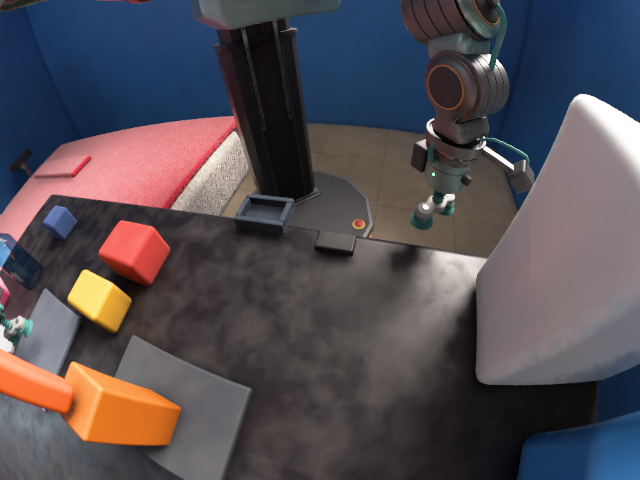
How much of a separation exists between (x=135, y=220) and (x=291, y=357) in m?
0.38

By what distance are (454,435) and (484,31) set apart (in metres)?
0.37

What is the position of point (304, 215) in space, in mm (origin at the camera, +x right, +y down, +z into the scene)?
(-61, -96, 1048)

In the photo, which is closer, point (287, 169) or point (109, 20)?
point (287, 169)

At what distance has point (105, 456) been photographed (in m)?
0.18

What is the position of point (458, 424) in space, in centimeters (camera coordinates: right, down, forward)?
(13.8, 18.4, 19.9)

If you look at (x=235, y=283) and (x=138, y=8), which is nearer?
(x=235, y=283)

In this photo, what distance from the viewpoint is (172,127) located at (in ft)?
3.82

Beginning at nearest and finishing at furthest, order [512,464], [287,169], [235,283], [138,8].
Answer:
[512,464]
[235,283]
[287,169]
[138,8]

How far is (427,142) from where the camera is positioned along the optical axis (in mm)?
267

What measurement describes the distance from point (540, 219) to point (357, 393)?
0.742 feet

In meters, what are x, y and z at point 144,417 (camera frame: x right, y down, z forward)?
(-0.152, 0.154, 0.162)

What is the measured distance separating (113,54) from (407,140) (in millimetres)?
2910

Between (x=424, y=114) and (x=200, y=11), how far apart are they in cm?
173.2

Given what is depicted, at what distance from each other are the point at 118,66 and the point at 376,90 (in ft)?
8.30

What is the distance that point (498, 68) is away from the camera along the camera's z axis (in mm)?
174

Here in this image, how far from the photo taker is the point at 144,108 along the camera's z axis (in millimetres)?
2175

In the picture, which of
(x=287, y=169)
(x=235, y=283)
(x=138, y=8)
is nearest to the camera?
(x=235, y=283)

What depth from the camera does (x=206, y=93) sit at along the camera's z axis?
76.89 inches

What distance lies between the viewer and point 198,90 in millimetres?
1937

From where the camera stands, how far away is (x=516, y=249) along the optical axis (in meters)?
0.19

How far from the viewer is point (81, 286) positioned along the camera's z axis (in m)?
0.27
